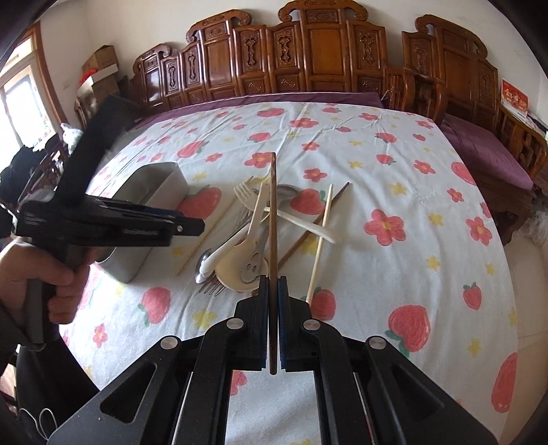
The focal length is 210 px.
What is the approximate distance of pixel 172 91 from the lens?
1.275 m

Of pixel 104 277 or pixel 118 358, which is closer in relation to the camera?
pixel 118 358

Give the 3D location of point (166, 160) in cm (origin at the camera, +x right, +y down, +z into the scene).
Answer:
(-26.1, -17.4, 45.2)

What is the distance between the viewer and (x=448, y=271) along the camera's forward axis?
0.179 m

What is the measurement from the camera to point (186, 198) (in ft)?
1.086

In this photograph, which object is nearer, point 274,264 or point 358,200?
point 274,264

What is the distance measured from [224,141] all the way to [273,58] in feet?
3.206

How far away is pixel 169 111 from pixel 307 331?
1823 mm

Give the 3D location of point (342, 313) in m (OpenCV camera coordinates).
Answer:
(0.066, 0.078, 0.182)

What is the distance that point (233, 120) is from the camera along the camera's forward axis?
0.537 metres

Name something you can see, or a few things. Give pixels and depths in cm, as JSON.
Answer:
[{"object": "strawberry-print tablecloth", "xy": [393, 178], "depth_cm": 28.8}]

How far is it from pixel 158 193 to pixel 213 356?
273 millimetres

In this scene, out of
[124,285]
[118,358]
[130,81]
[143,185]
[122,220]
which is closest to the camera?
[122,220]

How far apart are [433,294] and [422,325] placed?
0.038m

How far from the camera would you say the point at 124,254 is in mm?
221

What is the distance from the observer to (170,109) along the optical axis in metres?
1.382

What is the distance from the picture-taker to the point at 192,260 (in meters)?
0.248

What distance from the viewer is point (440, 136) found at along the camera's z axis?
1.217 feet
